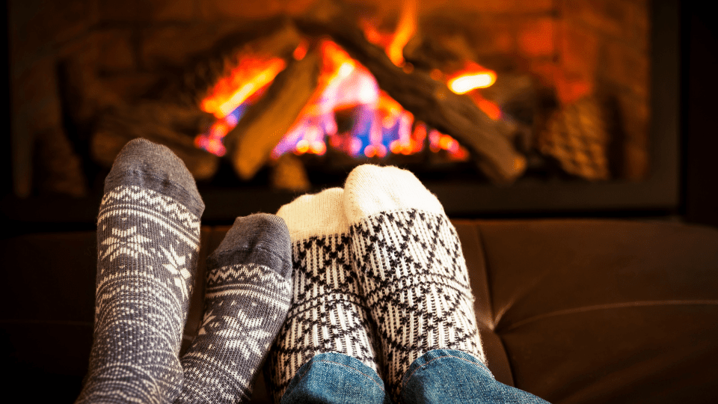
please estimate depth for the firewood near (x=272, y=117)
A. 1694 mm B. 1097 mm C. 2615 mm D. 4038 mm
B
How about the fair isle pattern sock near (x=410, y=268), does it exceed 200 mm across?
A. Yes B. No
B
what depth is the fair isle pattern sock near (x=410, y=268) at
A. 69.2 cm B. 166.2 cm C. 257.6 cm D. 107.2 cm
A
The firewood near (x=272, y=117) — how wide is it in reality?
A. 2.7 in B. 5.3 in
A
